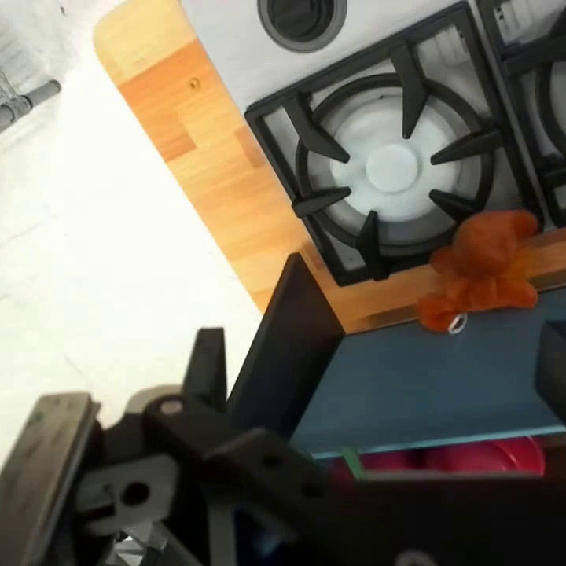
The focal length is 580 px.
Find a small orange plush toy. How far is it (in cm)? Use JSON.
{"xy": [482, 270], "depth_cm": 31.0}
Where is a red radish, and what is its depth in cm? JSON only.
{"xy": [479, 456], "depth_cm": 27.7}
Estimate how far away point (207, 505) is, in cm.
9.6
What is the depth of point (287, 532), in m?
0.079
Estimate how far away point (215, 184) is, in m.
0.412
